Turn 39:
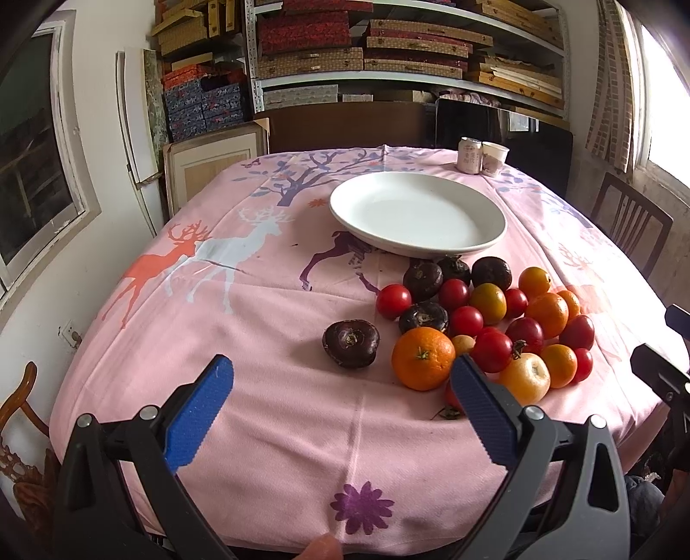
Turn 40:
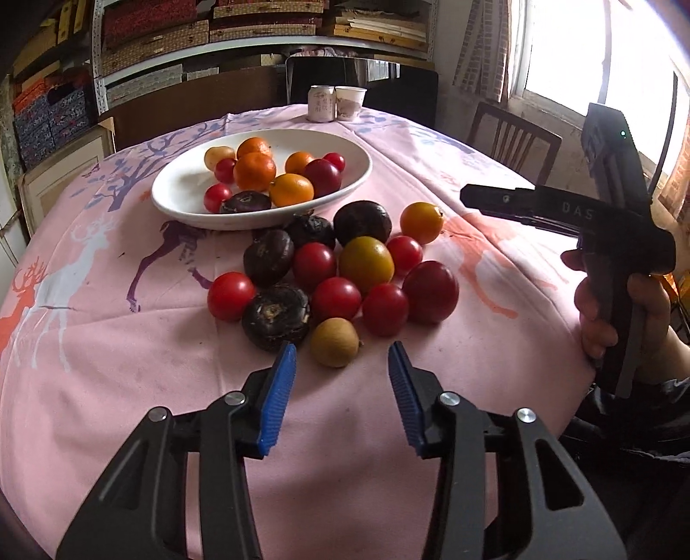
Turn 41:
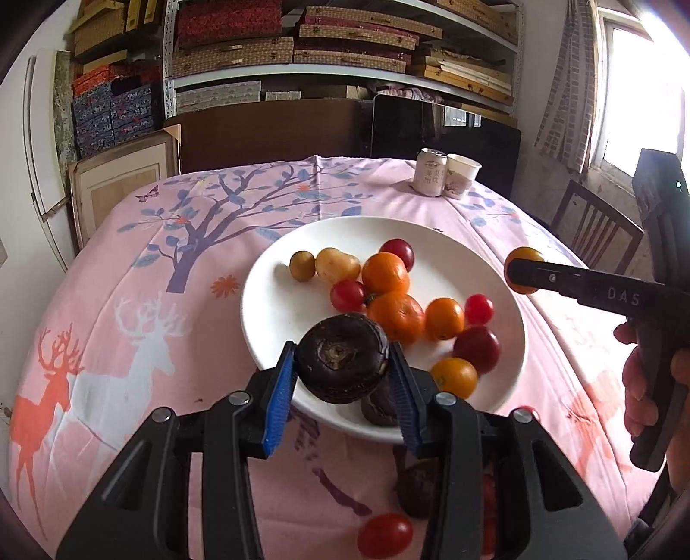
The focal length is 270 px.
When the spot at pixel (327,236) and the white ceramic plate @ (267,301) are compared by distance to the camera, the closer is the white ceramic plate @ (267,301).
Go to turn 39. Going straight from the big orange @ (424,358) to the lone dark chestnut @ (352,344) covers 5.7 cm.
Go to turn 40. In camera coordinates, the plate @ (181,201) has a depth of 24.7 cm.
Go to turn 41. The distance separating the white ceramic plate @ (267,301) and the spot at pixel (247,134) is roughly 106.9 cm.
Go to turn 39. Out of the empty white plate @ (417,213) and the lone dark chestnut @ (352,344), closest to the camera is the lone dark chestnut.
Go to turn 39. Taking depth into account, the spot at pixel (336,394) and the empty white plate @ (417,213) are 30.9 cm apart.
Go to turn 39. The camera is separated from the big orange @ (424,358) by 16.2 cm.
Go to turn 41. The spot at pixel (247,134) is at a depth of 97.9 cm.
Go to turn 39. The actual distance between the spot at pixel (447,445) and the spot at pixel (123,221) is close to 153.2 cm.
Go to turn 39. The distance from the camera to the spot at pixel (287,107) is 114.8 cm.
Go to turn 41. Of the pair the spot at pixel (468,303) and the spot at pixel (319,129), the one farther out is the spot at pixel (319,129).
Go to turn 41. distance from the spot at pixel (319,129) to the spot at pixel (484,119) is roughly 89.3 cm
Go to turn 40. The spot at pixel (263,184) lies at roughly 25.3 cm from the camera.
